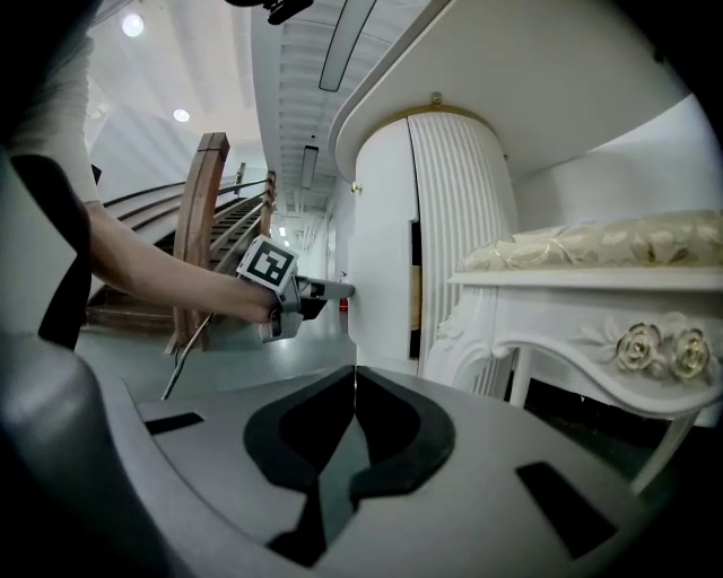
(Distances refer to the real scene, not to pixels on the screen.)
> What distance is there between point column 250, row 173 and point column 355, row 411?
593.0 cm
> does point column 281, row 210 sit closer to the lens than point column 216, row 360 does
Nope
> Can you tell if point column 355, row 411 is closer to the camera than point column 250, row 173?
Yep
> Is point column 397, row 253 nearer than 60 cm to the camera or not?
Yep
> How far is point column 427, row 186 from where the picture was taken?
24.1 cm
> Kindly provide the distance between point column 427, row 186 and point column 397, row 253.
12.0 cm
